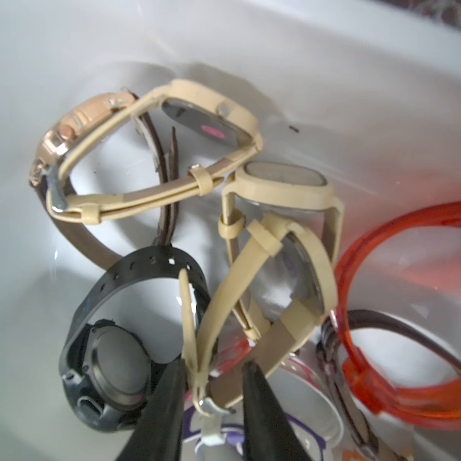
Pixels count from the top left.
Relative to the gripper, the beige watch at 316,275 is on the right.
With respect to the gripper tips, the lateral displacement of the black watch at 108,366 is 4.5 centimetres left.
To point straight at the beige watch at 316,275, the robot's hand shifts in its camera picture up.
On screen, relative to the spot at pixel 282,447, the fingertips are higher.
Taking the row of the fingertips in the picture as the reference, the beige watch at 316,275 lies above it.
